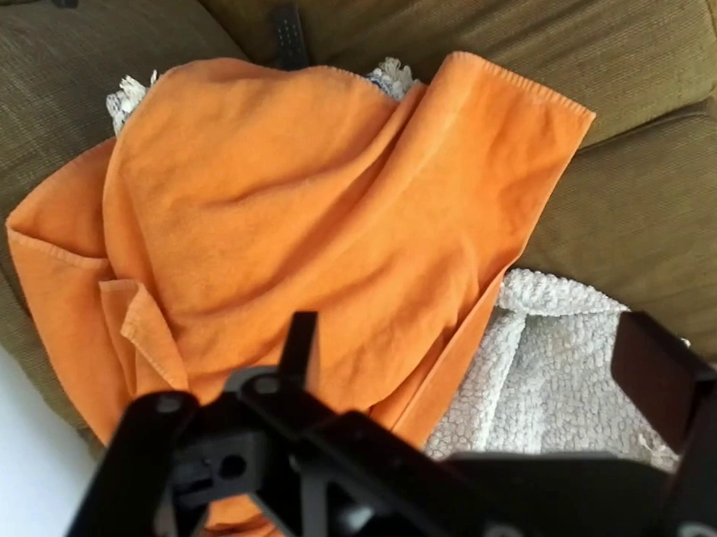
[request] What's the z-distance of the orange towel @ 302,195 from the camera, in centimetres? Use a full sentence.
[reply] The camera sees the orange towel @ 302,195 at a depth of 62.3 centimetres.
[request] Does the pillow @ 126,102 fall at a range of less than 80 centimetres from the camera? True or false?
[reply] true
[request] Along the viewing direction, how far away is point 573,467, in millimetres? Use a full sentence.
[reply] The estimated depth of point 573,467 from the camera is 93 millimetres.
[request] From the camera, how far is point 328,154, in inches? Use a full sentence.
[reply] Point 328,154 sits 26.0 inches from the camera.
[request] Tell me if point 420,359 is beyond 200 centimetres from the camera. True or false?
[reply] false
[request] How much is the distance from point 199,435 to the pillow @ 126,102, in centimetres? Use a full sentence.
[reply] Point 199,435 and the pillow @ 126,102 sit about 58.6 centimetres from each other.
